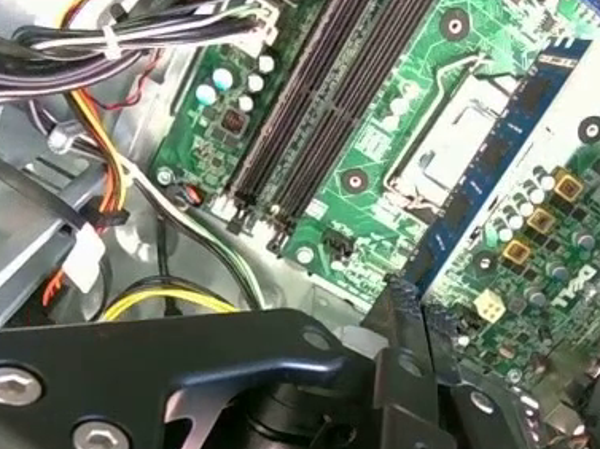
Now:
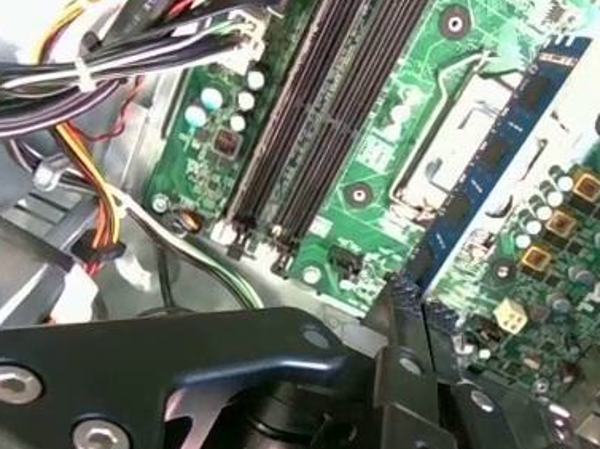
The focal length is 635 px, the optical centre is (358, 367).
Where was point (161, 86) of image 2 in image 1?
[174, 64]
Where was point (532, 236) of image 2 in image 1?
[514, 231]
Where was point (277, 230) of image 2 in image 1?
[275, 209]
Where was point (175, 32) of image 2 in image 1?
[198, 11]
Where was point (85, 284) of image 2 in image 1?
[93, 242]
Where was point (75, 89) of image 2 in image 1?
[101, 56]
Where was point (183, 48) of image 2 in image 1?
[204, 26]
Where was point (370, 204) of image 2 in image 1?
[364, 191]
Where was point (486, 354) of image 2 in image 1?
[465, 341]
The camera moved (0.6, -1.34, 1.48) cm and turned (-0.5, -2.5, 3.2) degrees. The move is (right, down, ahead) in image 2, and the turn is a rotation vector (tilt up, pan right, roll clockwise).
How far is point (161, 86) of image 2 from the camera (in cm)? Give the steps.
Same point in image 1: (174, 64)
Lens distortion: small
Corrected for the turn = (174, 64) rotated by (0.5, 2.5, -3.2) degrees = (186, 71)
Disparity in x = 186 - 161 = 25 px
Pixels from centre = 186 - 358 = -172 px
Depth = (focal length * move right - pixels from centre * move ahead) / disparity = (635 * 0.6 - (-172) * 1.48) / 25 = (381 - (-254.56)) / 25 = 635.56 / 25 = 25.4 cm
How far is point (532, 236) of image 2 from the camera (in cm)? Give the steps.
Same point in image 1: (514, 231)
Lens distortion: small
Corrected for the turn = (514, 231) rotated by (0.5, 2.5, -3.2) degrees = (536, 214)
Disparity in y = 214 - 236 = -22 px
Pixels from centre = 214 - 367 = -153 px
Depth = (focal length * move down - pixels from centre * move ahead) / disparity = (635 * (-1.34) - (-153) * 1.48) / (-22) = (-850.9 - (-226.44)) / (-22) = -624.46 / (-22) = 28.4 cm
